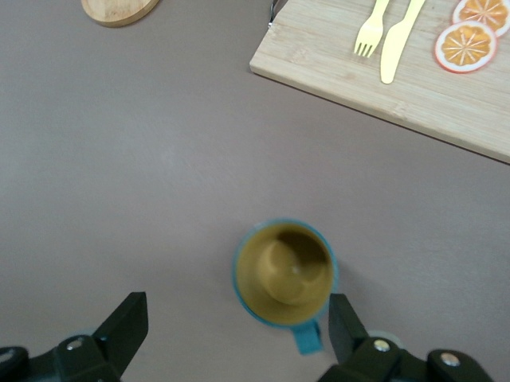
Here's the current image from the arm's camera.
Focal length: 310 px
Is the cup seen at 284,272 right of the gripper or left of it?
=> right
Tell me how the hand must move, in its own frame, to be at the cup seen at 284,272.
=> right: 3.9 cm / down: 3.5 cm / forward: 16.1 cm
